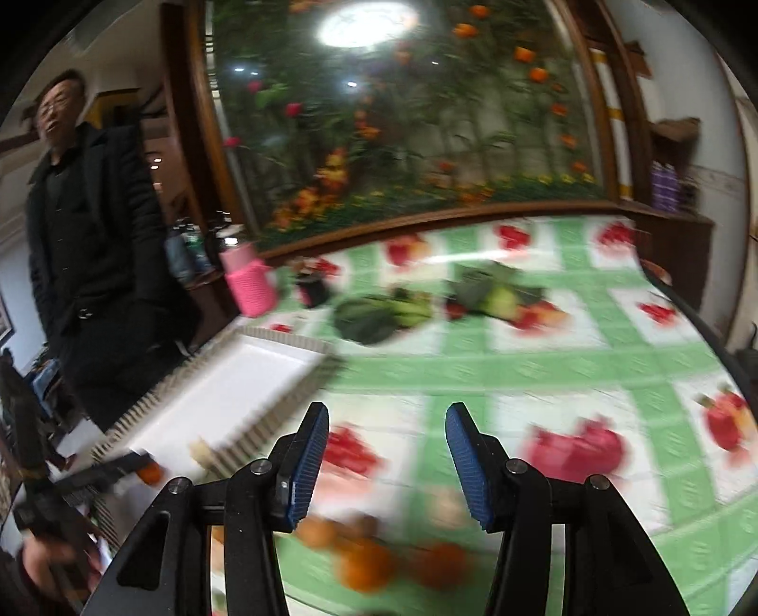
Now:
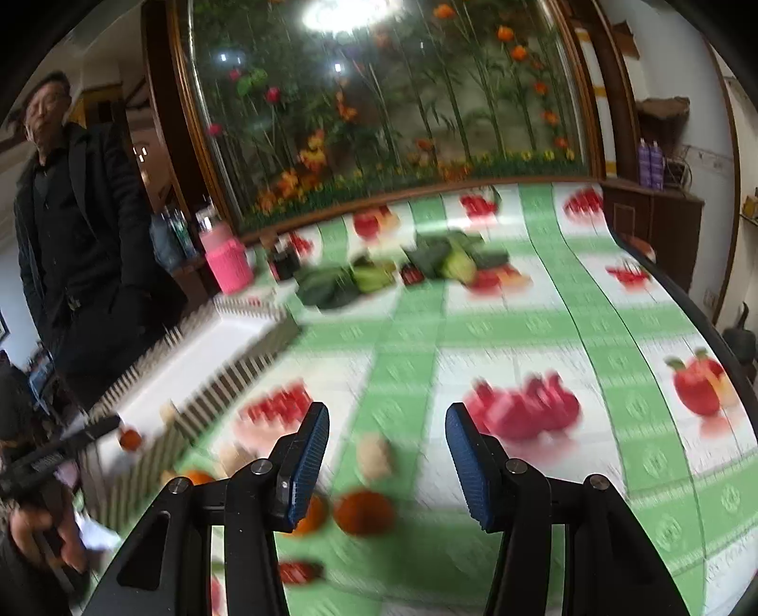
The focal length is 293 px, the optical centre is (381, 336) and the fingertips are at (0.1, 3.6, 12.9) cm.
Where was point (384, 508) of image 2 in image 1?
[467, 561]
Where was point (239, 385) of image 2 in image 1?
[277, 422]
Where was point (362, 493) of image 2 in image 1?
[443, 546]
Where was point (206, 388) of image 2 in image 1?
[241, 426]
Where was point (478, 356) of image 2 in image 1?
[528, 398]
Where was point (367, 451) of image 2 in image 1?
[439, 502]
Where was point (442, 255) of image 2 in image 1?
[484, 288]
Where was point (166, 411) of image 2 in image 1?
[198, 450]
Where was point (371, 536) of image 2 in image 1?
[455, 591]
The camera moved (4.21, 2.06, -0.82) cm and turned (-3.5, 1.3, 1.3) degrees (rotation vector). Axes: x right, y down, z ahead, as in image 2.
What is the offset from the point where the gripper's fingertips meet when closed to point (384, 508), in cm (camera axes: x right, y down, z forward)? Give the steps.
Same point in image 1: (467, 561)
Lens distortion: too large to triangulate
Depth ≈ 13.7 cm
Right of the camera ≈ 0.2 cm
Down from the camera ≈ 9.2 cm
Offset = (right, down, depth) − fingertips = (0.2, 9.2, 13.7) − (0.1, 3.6, 12.9) = (0.1, 5.6, 0.8) cm
Between the fingers? no
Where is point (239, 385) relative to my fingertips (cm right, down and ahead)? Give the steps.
Same point in image 1: (277, 422)
Lens distortion: too large to triangulate
Depth ≈ 27.4 cm
Right of the camera ≈ -14.7 cm
Down from the camera ≈ 5.0 cm
Offset = (right, down, depth) − fingertips = (-14.7, 5.0, 27.4) − (0.1, 3.6, 12.9) = (-14.8, 1.4, 14.5) cm
Between the fingers? no
